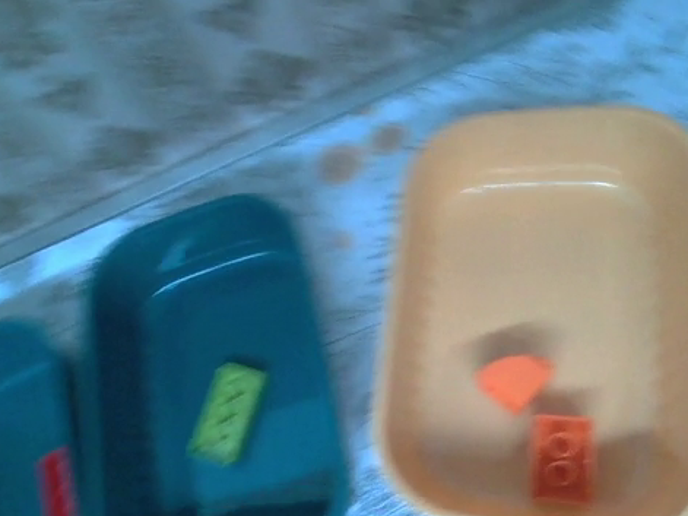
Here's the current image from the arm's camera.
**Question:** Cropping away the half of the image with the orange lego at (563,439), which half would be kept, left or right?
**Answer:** left

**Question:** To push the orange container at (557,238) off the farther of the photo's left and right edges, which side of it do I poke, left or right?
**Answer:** right

